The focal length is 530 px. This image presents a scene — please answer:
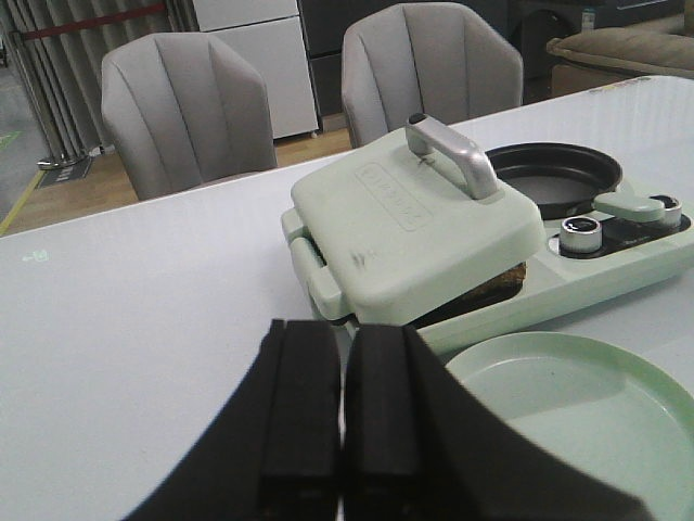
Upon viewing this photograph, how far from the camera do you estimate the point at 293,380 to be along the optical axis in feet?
0.302

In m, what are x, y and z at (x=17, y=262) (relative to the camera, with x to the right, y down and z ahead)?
(-0.459, 0.036, 0.746)

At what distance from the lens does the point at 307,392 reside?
0.291 ft

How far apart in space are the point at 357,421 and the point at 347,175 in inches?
18.74

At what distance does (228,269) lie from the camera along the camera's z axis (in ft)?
2.114

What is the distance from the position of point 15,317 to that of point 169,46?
1226mm

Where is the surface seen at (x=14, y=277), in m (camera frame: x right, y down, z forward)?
(-0.440, 0.054, 0.708)

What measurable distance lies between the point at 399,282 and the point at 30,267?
57.1 centimetres

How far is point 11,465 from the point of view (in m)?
0.424

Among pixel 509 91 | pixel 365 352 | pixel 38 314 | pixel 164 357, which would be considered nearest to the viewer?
pixel 365 352

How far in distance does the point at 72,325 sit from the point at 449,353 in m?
0.416

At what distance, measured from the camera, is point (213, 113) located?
1682 millimetres

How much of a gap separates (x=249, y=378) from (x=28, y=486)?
417 mm

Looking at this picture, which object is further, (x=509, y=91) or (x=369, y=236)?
(x=509, y=91)

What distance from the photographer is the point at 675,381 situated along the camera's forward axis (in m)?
0.374

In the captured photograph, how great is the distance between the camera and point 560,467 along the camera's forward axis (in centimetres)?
6.7

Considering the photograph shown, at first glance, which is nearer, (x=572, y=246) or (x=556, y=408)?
(x=556, y=408)

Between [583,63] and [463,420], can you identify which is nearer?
[463,420]

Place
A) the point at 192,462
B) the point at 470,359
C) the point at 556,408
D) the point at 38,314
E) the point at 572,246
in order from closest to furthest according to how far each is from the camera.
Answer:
the point at 192,462, the point at 556,408, the point at 470,359, the point at 572,246, the point at 38,314

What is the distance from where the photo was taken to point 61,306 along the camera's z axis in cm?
62.6

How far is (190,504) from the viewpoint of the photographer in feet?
0.203

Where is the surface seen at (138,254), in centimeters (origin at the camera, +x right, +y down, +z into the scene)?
(-28.0, 2.4, 71.4)

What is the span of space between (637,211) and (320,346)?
0.414 metres
